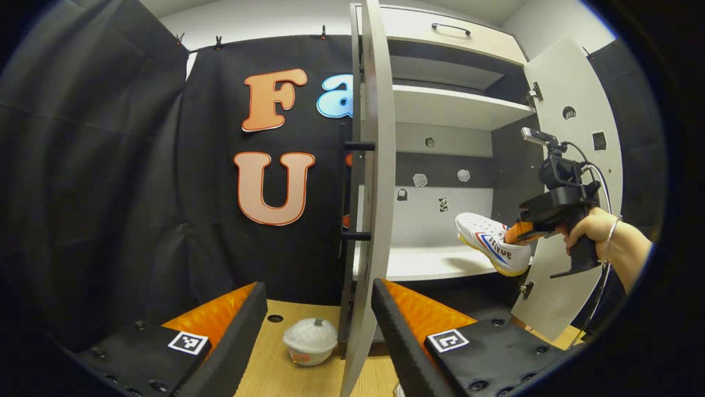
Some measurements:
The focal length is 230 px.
1. How far is point x=205, y=233 from me, looking through this camera?
[A] 0.890 meters
[B] 0.502 meters
A
2. Tell me if point x=290, y=41 is beyond 2 meters from the camera.
[A] Yes
[B] No
B
3. How far away from the viewer does point x=177, y=290 sit?
[A] 0.226 meters
[B] 0.339 meters
[C] 0.765 meters
[D] 0.509 meters
C
4. Find the real distance, not the image one, between point x=194, y=223 and point x=205, y=233.
[A] 0.078 meters
[B] 0.165 meters
A
5. What's the range from the camera to point x=242, y=70?
[A] 0.291 meters
[B] 1.553 meters
[C] 0.888 meters
[D] 0.508 meters
C
6. How much is the distance from point x=242, y=70 to point x=290, y=41?
[A] 0.179 meters
[B] 0.317 meters
B
7. Which of point x=491, y=292 and point x=334, y=186 is at the greater distance from the camera?
[A] point x=334, y=186
[B] point x=491, y=292
A
